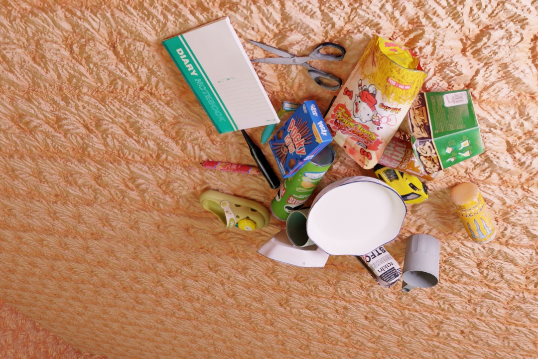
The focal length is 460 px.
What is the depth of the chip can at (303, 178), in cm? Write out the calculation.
Edges: (328, 144), (276, 218)
True size across the line of sight ≈ 19.7 cm
Apparent size = √((328 - 276)² + (218 - 144)²) = 90 px
Distance = focal length · true size / apparent size = 460 · 19.7 / 90 = 100.7 cm
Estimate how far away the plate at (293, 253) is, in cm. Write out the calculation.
Edges: (268, 239), (324, 266)
True size across the line of sight ≈ 15.0 cm
Apparent size = √((324 - 268)² + (266 - 239)²) = 62 px
Distance = focal length · true size / apparent size = 460 · 15.0 / 62 = 111.3 cm
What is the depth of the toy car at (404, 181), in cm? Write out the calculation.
Edges: (378, 164), (421, 202)
True size across the line of sight ≈ 11.9 cm
Apparent size = √((421 - 378)² + (202 - 164)²) = 57 px
Distance = focal length · true size / apparent size = 460 · 11.9 / 57 = 96.0 cm
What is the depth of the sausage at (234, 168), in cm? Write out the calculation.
Edges: (200, 163), (259, 171)
True size across the line of sight ≈ 13.8 cm
Apparent size = √((259 - 200)² + (171 - 163)²) = 60 px
Distance = focal length · true size / apparent size = 460 · 13.8 / 60 = 105.8 cm
